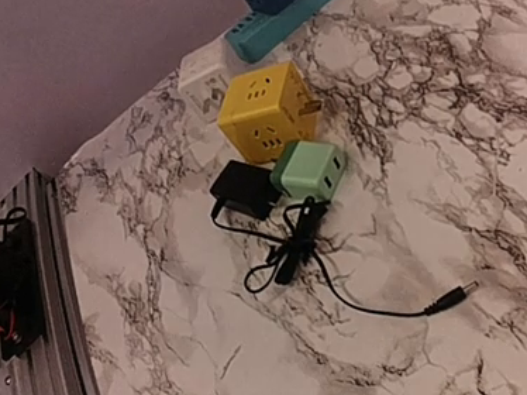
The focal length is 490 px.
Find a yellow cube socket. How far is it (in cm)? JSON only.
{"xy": [264, 109], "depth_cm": 36.4}
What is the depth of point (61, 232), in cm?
49.9
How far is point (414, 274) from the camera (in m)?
0.306
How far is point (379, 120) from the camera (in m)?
0.394
